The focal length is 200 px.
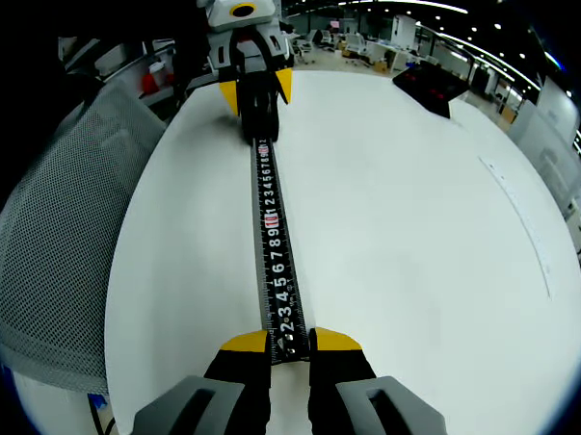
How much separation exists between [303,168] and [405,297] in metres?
0.157

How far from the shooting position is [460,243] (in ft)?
0.502

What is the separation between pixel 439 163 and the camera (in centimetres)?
22.2

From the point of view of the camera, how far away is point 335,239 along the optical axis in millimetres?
162

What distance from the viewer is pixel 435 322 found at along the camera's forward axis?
0.116 m

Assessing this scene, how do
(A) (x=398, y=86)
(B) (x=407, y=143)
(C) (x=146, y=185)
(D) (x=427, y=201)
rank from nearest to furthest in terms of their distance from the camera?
(D) (x=427, y=201)
(C) (x=146, y=185)
(B) (x=407, y=143)
(A) (x=398, y=86)

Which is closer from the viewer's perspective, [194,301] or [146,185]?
[194,301]

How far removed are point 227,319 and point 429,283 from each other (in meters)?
0.162

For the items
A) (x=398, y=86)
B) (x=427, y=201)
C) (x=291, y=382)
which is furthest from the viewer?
(x=398, y=86)

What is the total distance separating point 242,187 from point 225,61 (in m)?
0.176

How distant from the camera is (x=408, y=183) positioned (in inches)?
7.80

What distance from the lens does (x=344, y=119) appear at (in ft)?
0.899

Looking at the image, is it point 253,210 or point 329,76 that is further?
point 329,76

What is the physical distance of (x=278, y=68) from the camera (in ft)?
0.678

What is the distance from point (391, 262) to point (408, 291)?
2.8 centimetres

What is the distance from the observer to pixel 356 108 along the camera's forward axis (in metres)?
0.300

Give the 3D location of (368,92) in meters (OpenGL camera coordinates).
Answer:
(0.164, 0.268, -0.353)

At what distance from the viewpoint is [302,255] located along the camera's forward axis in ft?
0.509

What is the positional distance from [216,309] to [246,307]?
0.023m

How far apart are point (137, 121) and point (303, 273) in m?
0.392

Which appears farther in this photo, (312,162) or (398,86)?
(398,86)

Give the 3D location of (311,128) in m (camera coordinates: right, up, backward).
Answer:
(0.029, 0.122, -0.259)

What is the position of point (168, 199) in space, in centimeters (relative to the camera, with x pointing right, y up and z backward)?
(-13.4, 2.1, -19.6)
